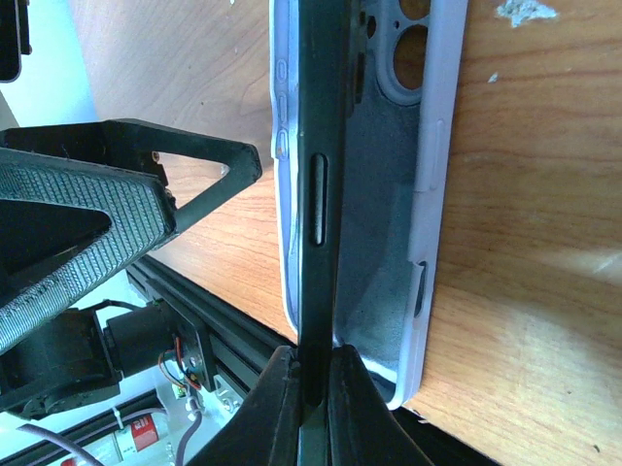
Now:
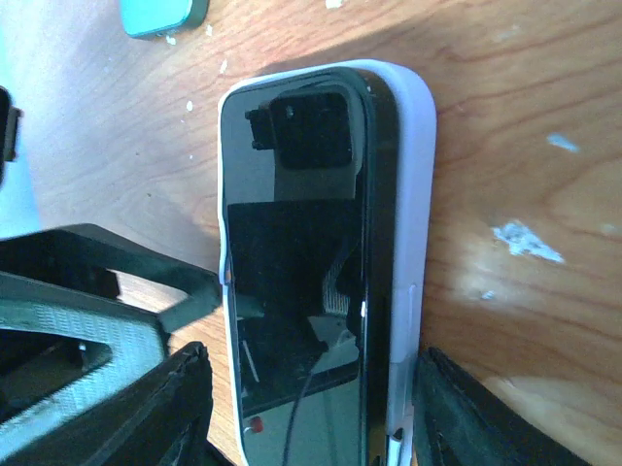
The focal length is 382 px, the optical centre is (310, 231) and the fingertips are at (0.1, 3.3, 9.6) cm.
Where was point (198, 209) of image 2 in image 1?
[245, 98]
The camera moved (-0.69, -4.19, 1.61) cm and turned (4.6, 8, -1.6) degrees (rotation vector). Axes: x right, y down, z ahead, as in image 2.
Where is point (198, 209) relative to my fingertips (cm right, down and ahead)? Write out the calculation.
Match in image 1: (245, 98)
Lens distortion: small
Corrected for the turn = (245, 98) rotated by (-4.6, -8, 1.6) degrees = (194, 125)
Disparity in y = 125 - 209 = -84 px
Pixels from centre = 125 - 231 = -106 px
Depth = (focal length · move down - pixels from centre · move ahead) / disparity = (382 · (-4.19) - (-106) · 1.61) / (-84) = (-1600.58 - (-170.66)) / (-84) = -1429.92 / (-84) = 17.0 cm
Right of the camera = (x - centre x) · depth / focal length = (198 - 310) · 17.0 / 382 = -5.0 cm
Down from the camera = (y - centre y) · depth / focal length = (209 - 231) · 17.0 / 382 = -1.0 cm
From the fingertips = (right, down, depth) - fingertips = (-5.0, -1.0, 17.0) - (0.1, 3.3, 9.6) = (-5.1, -4.3, 7.4) cm
If I closed now, would that point be between the fingertips? no
